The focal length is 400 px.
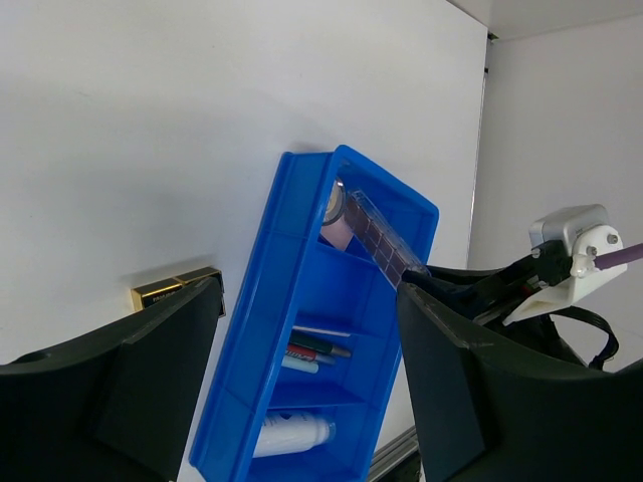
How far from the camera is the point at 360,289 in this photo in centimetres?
51.9

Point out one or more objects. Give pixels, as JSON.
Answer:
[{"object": "clear tube", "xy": [291, 434]}]

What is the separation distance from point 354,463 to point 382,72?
48.3 centimetres

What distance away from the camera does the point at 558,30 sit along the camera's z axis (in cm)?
66.4

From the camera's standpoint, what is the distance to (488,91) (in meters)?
0.759

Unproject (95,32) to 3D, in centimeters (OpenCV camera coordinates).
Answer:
(-16.3, -15.3, 28.2)

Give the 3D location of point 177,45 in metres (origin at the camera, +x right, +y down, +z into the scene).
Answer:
(-0.119, -0.164, 0.322)

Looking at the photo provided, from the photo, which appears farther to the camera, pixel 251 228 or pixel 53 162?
pixel 251 228

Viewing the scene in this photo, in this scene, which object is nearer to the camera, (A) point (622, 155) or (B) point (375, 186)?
(B) point (375, 186)

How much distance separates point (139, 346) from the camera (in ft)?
0.280

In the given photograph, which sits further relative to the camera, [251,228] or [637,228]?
[637,228]

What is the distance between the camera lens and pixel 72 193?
287 mm

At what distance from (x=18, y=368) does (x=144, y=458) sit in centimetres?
3.9

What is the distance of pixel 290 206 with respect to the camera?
1.223 feet

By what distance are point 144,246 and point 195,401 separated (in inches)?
9.24

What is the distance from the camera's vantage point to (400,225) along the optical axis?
0.499 m

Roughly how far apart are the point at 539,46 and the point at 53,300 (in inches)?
31.81

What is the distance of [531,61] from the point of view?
2.295 ft
